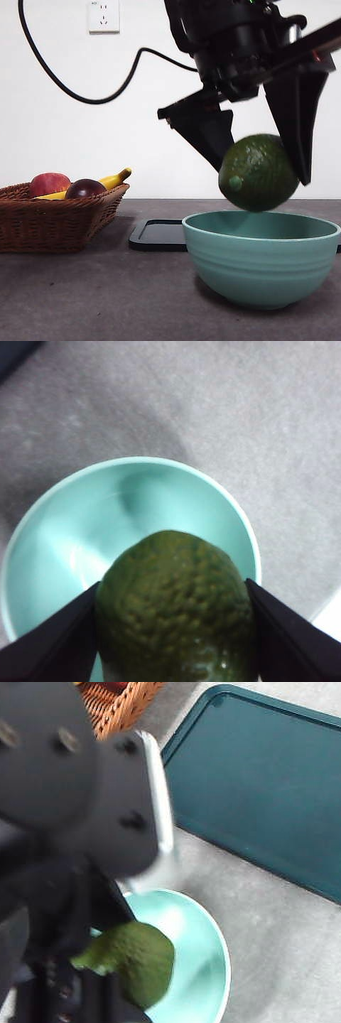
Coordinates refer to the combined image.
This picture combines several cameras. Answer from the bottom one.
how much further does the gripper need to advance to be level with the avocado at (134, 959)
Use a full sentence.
In the gripper's forward direction, the gap from the tips to the avocado at (134, 959) measures 8.9 cm.

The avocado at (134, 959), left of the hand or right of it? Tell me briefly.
Measured against the claw, the avocado at (134, 959) lies left.

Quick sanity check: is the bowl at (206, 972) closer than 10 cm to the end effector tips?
No.

